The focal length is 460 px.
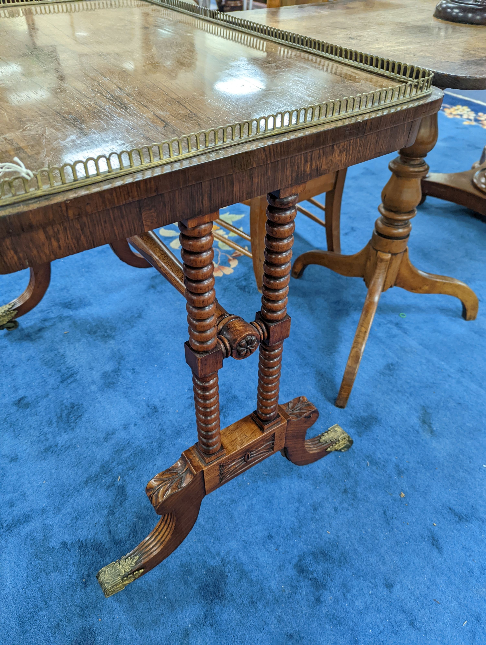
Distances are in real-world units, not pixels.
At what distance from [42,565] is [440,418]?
1.03 m

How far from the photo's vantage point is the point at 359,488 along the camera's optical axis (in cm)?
110

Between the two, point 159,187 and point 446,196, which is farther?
point 446,196

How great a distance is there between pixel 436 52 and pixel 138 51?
2.21 ft

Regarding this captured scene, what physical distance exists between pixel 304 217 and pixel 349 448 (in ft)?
4.05

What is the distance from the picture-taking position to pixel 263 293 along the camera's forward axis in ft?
2.82

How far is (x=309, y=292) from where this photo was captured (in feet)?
5.51

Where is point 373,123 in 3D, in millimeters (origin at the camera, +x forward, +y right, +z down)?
(643, 182, -278)

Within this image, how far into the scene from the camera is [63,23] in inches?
42.5

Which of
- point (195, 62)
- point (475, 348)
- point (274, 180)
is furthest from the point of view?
point (475, 348)

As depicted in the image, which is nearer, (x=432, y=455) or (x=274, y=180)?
(x=274, y=180)

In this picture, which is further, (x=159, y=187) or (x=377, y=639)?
(x=377, y=639)

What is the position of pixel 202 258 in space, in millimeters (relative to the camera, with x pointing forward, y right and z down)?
(668, -59, -92)

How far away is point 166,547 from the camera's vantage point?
0.94 meters

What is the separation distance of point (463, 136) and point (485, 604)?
109 inches

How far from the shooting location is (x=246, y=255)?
68.9 inches

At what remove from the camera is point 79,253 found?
1923 millimetres

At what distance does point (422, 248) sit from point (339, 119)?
4.77 feet

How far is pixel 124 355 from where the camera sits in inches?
55.7

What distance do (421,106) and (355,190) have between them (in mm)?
1702

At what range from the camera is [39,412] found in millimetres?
1244

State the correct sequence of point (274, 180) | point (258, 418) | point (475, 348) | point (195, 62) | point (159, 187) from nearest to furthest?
point (159, 187) < point (274, 180) < point (195, 62) < point (258, 418) < point (475, 348)

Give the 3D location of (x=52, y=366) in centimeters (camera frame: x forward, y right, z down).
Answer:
(138, -57, 13)
